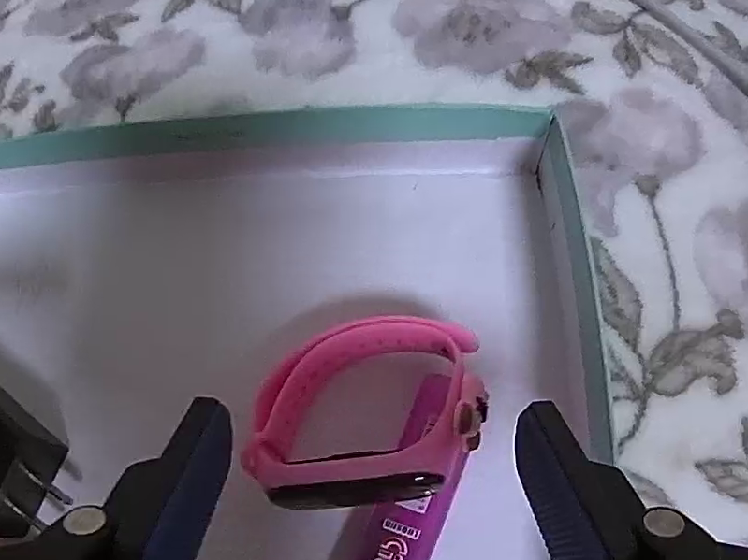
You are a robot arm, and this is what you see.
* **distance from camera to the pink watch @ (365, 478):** 12.7 centimetres
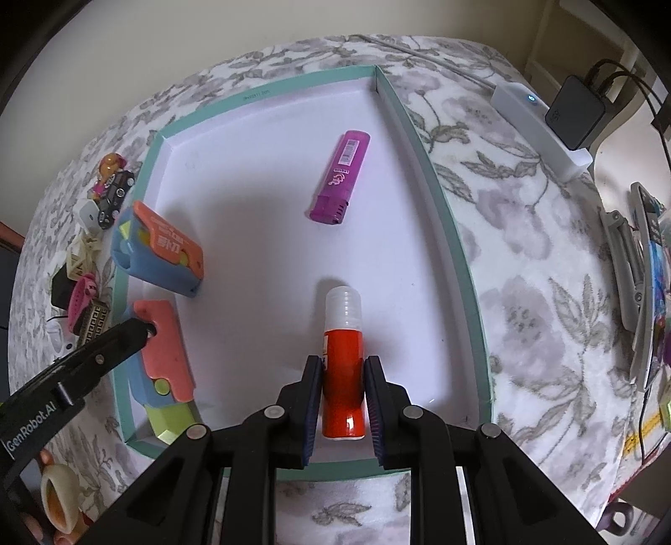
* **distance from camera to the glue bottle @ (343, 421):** 10.6 centimetres
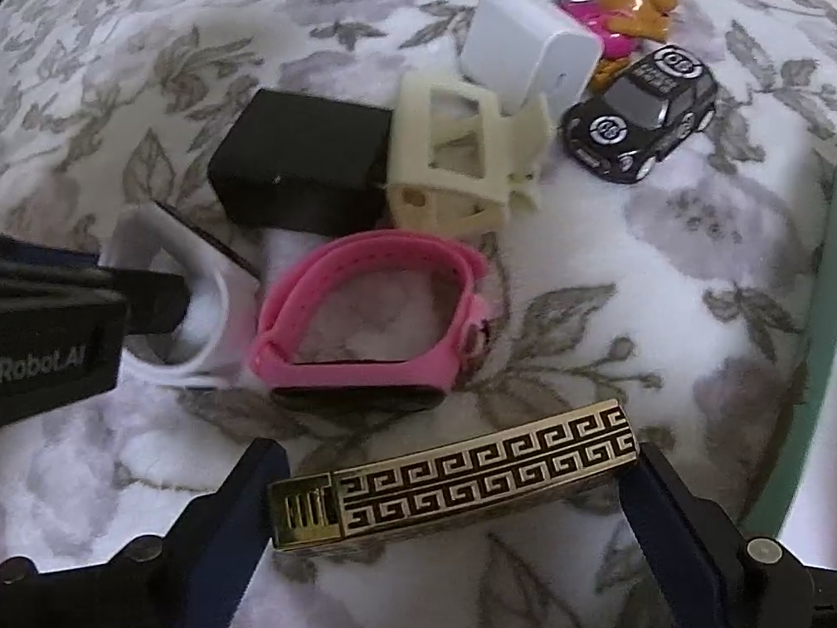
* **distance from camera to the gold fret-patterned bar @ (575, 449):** 10.1 centimetres
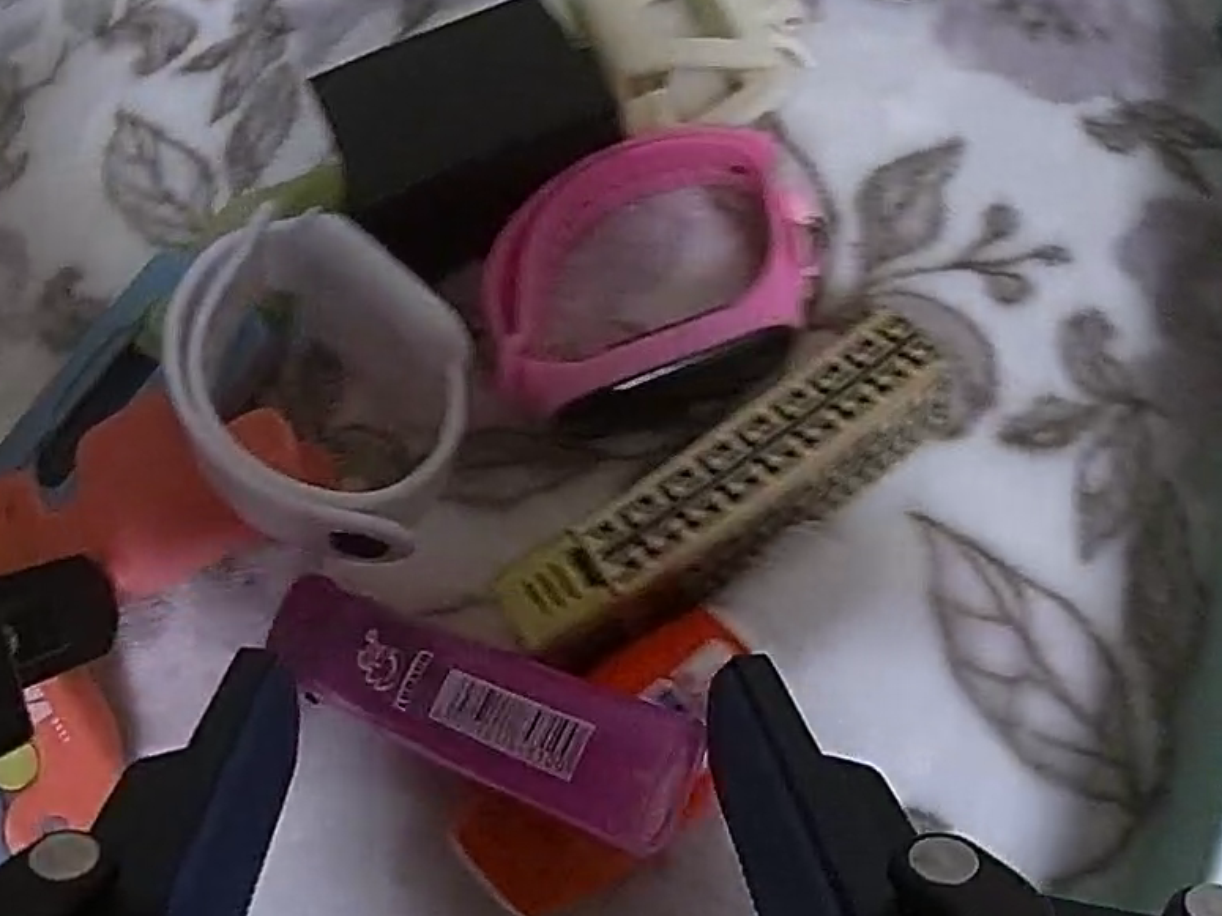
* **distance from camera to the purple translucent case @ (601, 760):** 12.5 centimetres
